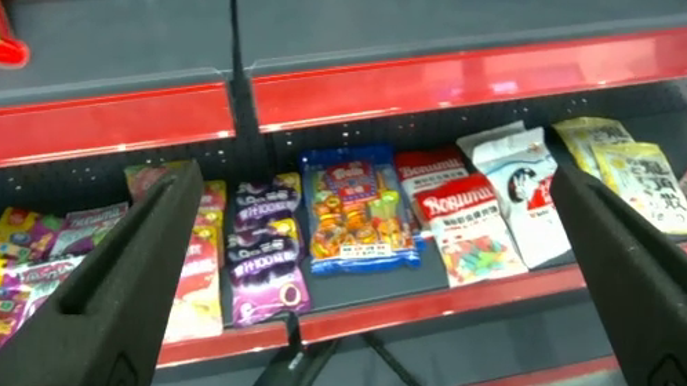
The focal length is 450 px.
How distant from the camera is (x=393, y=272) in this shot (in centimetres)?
63.0

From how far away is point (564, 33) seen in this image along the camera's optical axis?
32.5 centimetres

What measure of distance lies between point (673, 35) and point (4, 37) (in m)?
0.489

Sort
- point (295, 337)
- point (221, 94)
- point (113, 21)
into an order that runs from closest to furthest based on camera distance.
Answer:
point (221, 94) < point (113, 21) < point (295, 337)

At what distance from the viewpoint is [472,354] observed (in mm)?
926

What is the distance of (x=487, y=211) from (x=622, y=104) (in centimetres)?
39.2

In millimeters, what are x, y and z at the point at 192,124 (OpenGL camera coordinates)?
(-104, 46, -309)

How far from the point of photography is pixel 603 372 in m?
0.985

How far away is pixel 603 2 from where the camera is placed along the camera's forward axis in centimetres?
35.8

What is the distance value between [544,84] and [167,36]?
0.284m

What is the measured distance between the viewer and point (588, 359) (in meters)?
0.910

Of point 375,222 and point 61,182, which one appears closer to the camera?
point 375,222

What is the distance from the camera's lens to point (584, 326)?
37.28 inches

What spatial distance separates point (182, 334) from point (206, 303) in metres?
0.047

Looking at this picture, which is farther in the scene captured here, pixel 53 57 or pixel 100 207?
pixel 100 207

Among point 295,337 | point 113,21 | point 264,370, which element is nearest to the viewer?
point 113,21

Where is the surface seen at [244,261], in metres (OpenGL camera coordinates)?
(-0.140, -0.098, -0.636)

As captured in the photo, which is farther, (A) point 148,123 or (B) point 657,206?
(B) point 657,206

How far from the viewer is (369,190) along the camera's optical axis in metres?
0.688

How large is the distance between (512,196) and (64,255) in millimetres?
677

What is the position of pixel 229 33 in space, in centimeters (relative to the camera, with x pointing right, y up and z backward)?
(-8.5, 11.9, -33.6)

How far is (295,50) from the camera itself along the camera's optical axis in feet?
1.040

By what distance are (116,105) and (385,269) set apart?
0.428m
